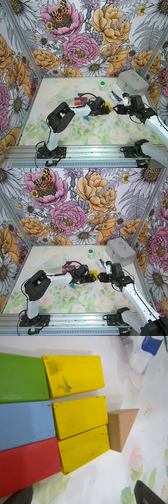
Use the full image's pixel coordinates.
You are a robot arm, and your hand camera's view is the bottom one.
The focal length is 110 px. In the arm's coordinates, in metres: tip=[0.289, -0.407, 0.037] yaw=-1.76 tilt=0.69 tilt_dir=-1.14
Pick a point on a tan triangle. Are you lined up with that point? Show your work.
Tan triangle: pixel (119, 429)
Going straight down, the gripper lands at: (69, 472)
Offset right in the picture: about 0.047 m
Offset up in the picture: about 0.044 m
Picture right, in the arm's axes = (cos(yaw), sin(yaw)) = (cos(-1.76), sin(-1.76)) = (-0.188, -0.982)
Picture up, in the arm's axes = (-sin(yaw), cos(yaw)) = (0.982, -0.188)
Move = offset right * picture right + offset up * picture up = 0.047 * (-0.188, -0.982) + 0.044 * (0.982, -0.188) = (0.034, -0.054) m
New position = tip + move = (0.289, -0.407) + (0.034, -0.054) = (0.323, -0.461) m
Distance to move = sqrt(0.034^2 + (-0.054)^2) = 0.064 m
Lined up (within 0.02 m)? 0.064 >= 0.02, so no
